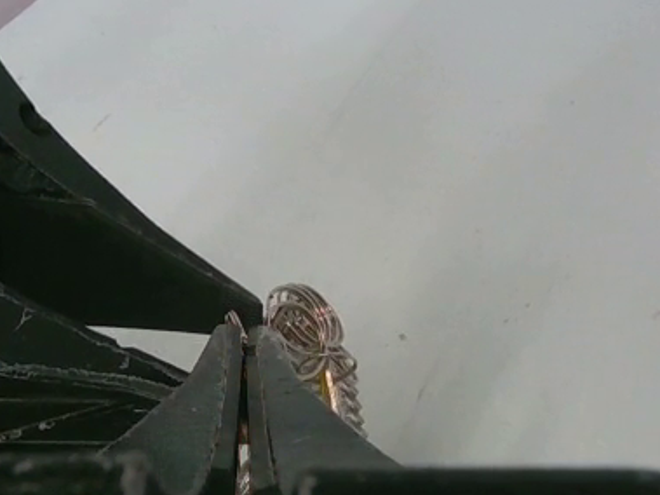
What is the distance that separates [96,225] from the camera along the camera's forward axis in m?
0.16

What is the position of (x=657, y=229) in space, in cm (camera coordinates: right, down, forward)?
(18.5, -1.0, 41.0)

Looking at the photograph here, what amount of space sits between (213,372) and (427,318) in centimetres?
29.4

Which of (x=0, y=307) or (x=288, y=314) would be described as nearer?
(x=0, y=307)

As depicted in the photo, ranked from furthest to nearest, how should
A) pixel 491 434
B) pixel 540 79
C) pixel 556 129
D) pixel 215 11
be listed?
pixel 215 11
pixel 540 79
pixel 556 129
pixel 491 434

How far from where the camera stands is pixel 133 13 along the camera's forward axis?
26.65 inches

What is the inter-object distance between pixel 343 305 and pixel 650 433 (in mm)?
169

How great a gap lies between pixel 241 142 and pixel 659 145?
281mm

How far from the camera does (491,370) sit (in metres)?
0.37

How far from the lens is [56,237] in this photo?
6.35 inches

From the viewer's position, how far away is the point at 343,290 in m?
0.42

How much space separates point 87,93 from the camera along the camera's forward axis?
600 millimetres

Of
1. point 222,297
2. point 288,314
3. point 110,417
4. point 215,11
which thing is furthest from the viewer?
point 215,11

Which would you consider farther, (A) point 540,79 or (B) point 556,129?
(A) point 540,79

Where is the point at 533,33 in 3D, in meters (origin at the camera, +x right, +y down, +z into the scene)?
(0.153, -0.162, 0.542)

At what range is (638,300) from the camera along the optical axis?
0.38 m

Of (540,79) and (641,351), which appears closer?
(641,351)

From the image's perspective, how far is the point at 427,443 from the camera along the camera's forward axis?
348mm

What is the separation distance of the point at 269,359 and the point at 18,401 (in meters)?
0.06

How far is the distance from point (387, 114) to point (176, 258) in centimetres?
36.7

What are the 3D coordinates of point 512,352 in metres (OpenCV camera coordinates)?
(0.096, 0.056, 0.374)

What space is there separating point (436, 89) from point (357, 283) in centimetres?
18.2

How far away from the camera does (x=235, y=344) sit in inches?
5.06
